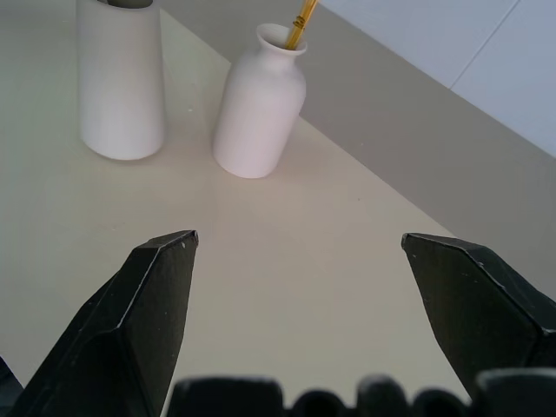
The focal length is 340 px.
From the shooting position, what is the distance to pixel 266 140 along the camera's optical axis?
347mm

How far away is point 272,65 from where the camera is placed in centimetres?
29.5

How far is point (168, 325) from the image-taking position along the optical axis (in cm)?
7.7

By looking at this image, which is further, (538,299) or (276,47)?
(276,47)

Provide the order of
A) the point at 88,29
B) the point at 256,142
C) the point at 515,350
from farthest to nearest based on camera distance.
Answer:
the point at 256,142, the point at 88,29, the point at 515,350

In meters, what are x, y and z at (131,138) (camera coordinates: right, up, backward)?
(-0.135, 0.066, -0.326)

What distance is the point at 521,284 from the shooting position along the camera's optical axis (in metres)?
0.066

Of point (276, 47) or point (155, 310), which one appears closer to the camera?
point (155, 310)

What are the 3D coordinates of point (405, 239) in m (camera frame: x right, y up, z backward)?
(0.040, -0.009, -0.103)

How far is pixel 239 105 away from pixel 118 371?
0.950ft

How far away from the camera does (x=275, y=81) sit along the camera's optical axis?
11.98 inches

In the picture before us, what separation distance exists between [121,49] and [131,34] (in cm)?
1.4

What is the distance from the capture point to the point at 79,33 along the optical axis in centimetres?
26.1

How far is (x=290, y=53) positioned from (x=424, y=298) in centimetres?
26.1

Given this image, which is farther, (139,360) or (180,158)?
(180,158)

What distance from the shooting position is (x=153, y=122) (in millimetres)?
334

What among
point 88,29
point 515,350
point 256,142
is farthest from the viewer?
point 256,142

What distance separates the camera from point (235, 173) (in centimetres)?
37.1

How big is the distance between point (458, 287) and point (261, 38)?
0.267 metres

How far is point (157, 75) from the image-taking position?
0.309m

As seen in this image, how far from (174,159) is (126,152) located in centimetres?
4.8

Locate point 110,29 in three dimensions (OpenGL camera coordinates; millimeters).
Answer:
(-121, 133, -252)

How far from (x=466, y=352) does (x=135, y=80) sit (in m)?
0.303
